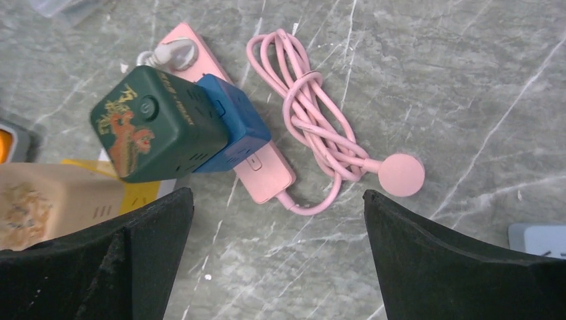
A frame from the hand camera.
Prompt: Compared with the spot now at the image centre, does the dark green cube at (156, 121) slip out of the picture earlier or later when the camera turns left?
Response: later

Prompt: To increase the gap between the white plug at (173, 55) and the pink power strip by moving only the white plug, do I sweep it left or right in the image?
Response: left

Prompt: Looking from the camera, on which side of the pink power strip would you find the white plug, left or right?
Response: left

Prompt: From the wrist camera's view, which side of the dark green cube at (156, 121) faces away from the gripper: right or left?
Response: left

